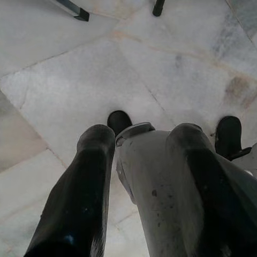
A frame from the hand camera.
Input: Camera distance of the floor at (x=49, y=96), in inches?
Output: 22.5 inches.
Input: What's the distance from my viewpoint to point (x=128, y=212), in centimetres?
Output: 62.2 centimetres.
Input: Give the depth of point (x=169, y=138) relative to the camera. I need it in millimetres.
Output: 105 millimetres.
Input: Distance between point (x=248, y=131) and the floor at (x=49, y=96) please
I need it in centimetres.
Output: 56.9 centimetres.
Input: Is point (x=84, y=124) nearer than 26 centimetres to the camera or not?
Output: No.
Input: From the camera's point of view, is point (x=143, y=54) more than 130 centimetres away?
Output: No.
